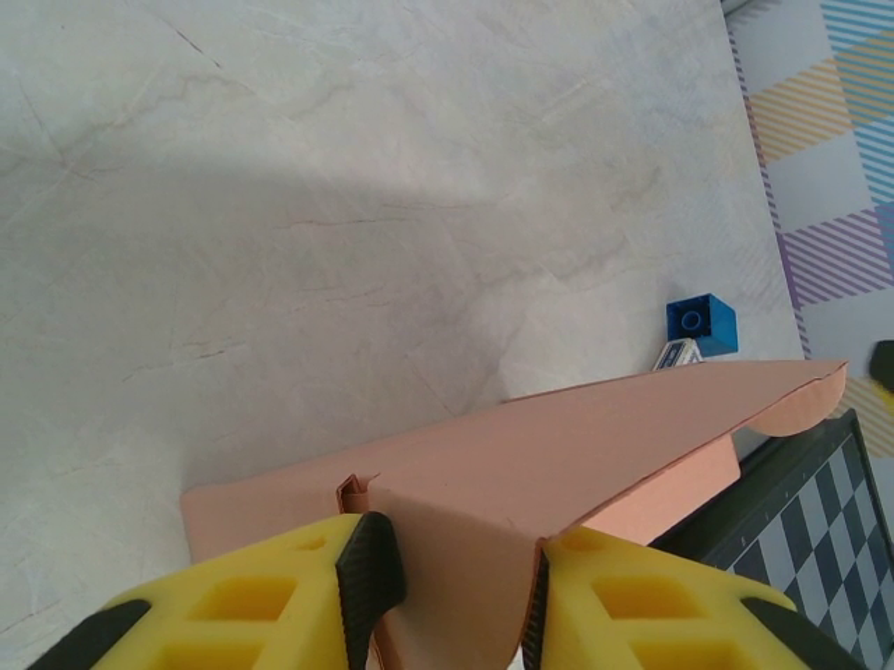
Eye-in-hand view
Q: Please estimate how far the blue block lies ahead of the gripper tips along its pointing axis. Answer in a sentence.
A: Projected onto the approach axis, the distance from the fingertips to the blue block comes to 10.6 inches.
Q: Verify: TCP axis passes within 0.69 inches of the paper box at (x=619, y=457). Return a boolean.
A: false
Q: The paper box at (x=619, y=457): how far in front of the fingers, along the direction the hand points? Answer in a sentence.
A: Ignoring sideways offset, the paper box at (x=619, y=457) is ahead of the fingertips along the gripper's axis by 0.4 inches.
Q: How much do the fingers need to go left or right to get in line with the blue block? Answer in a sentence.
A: Measured sideways from the fingers, the position of the blue block is 7.1 inches right.
